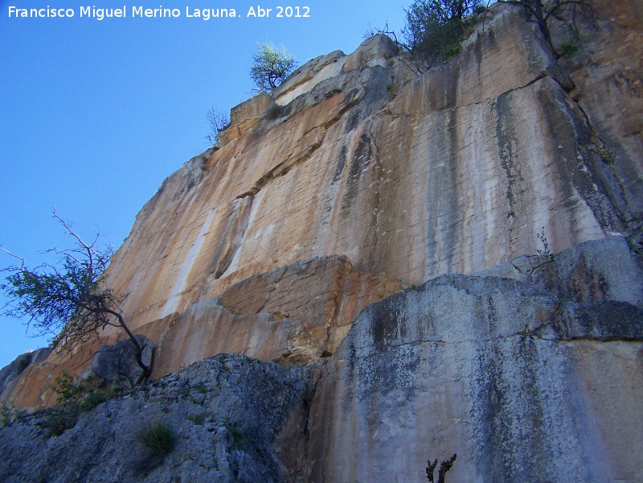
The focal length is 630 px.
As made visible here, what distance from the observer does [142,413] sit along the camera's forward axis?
5855 millimetres

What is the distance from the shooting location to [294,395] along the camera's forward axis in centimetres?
615

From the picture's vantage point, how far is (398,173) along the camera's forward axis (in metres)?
9.39

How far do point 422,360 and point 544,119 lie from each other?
4093 millimetres

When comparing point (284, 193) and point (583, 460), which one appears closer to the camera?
point (583, 460)

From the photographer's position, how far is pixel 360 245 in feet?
28.9

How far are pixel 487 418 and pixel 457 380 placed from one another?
1.42 feet

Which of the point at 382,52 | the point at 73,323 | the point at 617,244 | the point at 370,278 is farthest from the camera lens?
the point at 382,52

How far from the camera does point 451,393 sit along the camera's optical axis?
521cm

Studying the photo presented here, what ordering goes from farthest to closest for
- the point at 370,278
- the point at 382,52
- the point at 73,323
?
the point at 382,52 > the point at 73,323 > the point at 370,278

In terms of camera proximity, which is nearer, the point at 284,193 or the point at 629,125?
the point at 629,125

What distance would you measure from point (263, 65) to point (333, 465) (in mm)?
17910

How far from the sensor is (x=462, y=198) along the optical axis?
26.6ft

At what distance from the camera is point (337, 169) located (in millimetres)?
10562

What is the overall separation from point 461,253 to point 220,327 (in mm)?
3469

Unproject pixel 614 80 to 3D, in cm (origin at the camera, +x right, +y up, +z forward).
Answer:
(399, 218, 859)

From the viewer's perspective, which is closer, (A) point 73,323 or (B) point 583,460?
(B) point 583,460

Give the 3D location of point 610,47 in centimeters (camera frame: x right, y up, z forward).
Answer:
(426, 285, 930)

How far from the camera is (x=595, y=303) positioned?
5008 mm

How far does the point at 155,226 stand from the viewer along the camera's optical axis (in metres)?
14.9

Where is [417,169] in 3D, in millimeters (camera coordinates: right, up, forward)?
(1390, 1041, 9133)

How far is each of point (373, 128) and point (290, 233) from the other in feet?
7.63

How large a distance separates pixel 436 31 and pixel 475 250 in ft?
23.4
